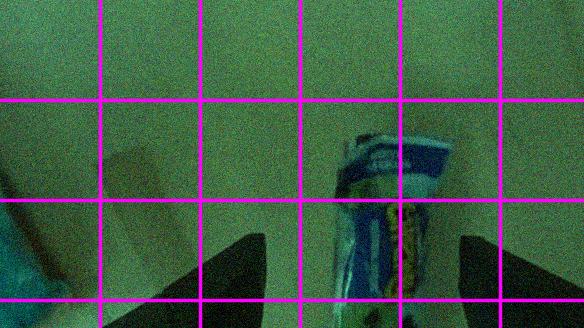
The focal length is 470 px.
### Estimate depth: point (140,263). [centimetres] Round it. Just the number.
18

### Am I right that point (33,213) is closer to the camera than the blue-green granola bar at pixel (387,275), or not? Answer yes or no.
No

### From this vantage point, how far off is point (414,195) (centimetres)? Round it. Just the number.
13

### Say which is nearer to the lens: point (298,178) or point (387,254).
point (387,254)

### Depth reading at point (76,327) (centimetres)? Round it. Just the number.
20

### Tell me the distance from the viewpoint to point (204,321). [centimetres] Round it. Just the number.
7

